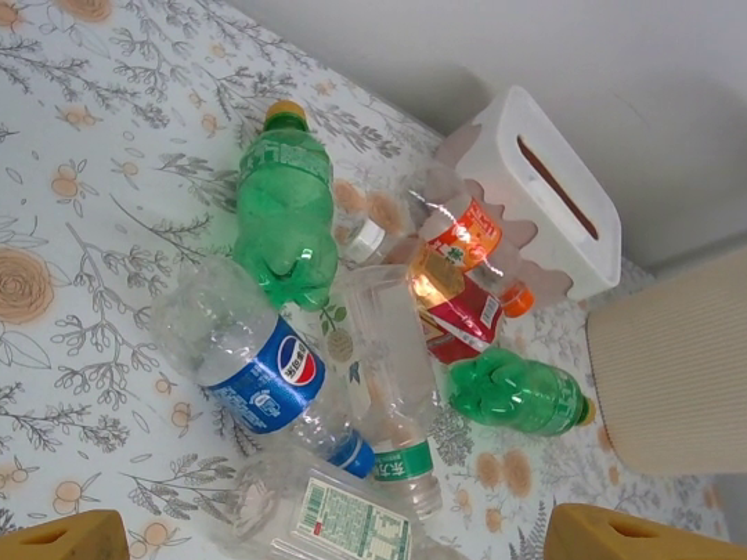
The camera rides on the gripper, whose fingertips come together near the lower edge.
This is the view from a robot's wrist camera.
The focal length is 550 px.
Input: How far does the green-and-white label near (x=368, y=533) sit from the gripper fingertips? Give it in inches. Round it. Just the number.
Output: 8
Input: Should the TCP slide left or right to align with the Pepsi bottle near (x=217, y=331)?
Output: left
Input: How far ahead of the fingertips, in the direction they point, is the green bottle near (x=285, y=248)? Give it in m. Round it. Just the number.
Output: 0.22
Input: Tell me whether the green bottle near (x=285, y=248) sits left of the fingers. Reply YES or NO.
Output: YES
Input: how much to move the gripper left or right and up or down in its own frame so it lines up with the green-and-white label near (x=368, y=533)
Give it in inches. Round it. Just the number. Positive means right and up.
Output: 1, -6
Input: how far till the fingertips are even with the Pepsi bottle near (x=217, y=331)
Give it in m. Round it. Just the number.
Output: 0.17
